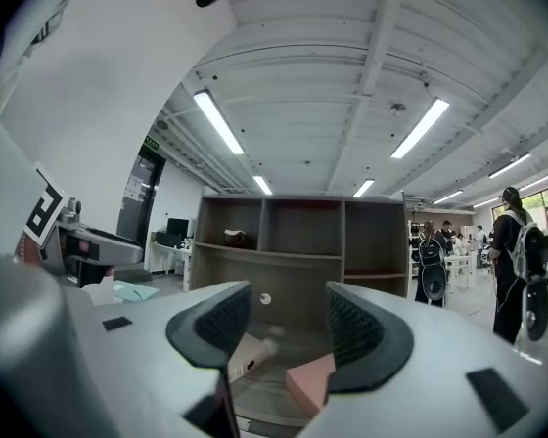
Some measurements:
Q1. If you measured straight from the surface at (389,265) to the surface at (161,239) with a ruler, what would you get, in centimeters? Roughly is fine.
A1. 365 centimeters.

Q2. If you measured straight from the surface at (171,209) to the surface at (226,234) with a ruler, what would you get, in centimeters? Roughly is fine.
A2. 369 centimeters.

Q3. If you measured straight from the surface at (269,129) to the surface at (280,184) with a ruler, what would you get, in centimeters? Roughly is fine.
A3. 220 centimeters.

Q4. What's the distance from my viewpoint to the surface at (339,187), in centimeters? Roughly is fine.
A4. 401 centimeters.

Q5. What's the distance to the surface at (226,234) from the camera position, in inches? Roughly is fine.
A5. 24 inches.

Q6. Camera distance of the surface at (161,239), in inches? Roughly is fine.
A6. 109 inches.

